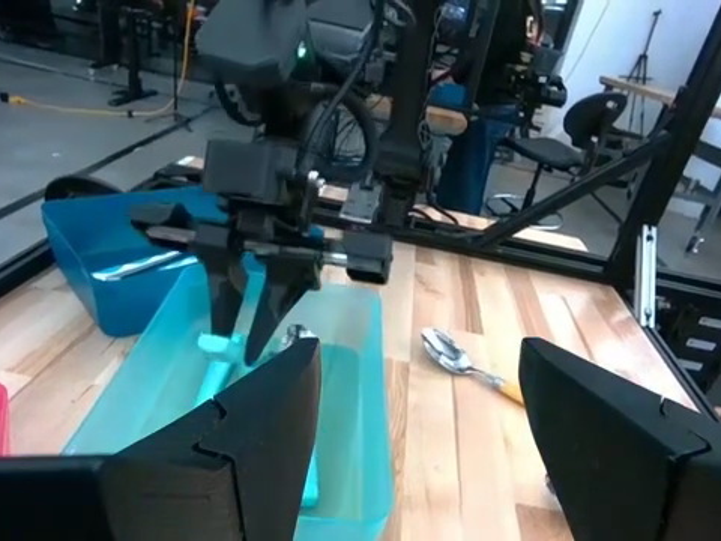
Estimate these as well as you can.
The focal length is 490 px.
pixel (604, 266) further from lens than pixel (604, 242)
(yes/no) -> no
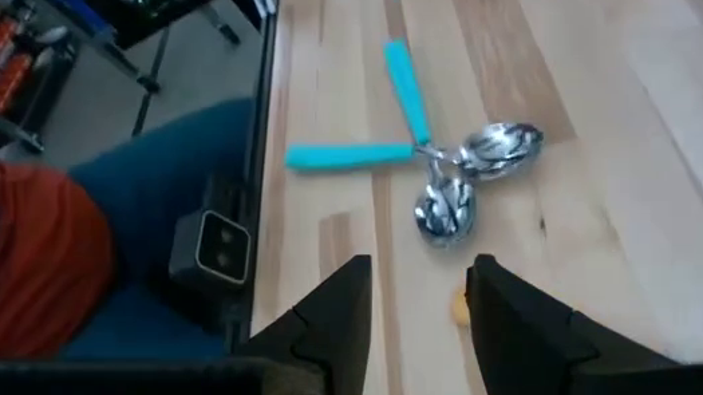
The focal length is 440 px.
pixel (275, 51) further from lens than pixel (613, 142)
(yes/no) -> yes
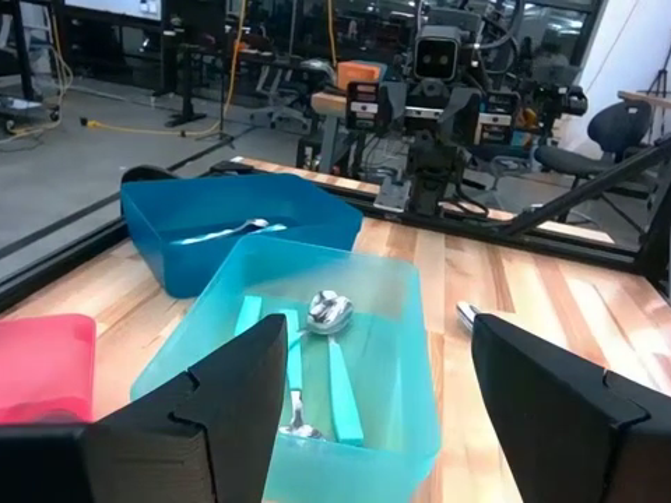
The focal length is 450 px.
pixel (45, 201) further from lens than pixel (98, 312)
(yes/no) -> yes
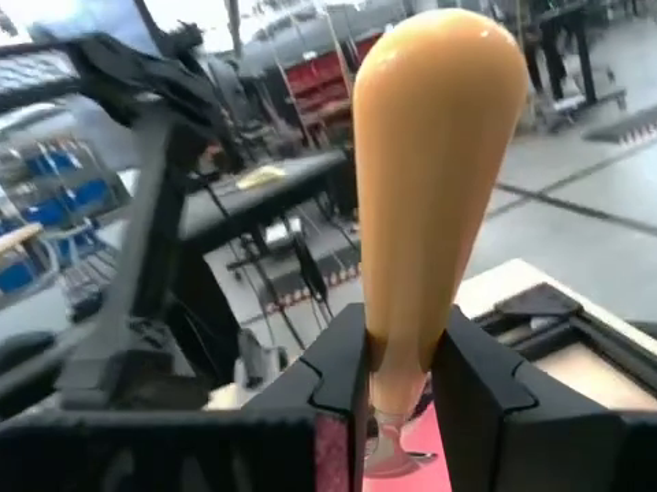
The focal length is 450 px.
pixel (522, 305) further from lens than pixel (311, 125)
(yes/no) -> no
